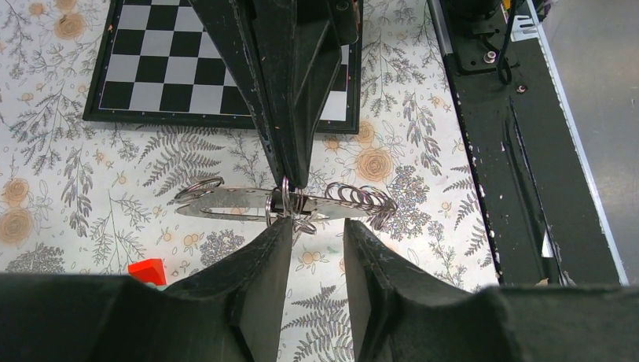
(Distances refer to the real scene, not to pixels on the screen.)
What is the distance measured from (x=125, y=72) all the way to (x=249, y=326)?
419 millimetres

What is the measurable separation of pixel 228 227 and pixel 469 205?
0.27 metres

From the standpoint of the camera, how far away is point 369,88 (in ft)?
1.35

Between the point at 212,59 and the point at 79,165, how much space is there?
20.0 cm

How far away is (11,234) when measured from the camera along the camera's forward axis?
374mm

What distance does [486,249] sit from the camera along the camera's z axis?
36.3 cm

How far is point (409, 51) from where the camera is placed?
42.5cm

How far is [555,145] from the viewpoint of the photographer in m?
0.39

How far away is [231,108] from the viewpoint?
386 mm

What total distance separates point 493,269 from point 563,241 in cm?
8.3

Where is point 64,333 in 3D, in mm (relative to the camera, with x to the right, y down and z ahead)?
(-23, 14, 30)

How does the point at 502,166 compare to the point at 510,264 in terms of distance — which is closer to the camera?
the point at 510,264

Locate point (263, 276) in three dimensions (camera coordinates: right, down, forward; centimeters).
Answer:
(-1.6, 2.7, 9.7)

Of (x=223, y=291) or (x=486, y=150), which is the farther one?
(x=486, y=150)

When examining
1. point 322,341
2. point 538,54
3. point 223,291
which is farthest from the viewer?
point 538,54

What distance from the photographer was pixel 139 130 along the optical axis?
0.40 m

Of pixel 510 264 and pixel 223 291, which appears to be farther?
pixel 510 264

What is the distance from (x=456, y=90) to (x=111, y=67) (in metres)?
0.41

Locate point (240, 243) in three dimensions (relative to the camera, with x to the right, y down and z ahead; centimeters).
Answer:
(-8.6, 6.8, 36.8)

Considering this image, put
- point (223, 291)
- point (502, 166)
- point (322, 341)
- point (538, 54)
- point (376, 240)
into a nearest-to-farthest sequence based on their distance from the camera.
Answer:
point (223, 291) → point (376, 240) → point (322, 341) → point (502, 166) → point (538, 54)

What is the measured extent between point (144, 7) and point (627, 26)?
24.00 inches

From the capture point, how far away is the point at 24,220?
0.38m

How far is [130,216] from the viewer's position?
37.7 cm
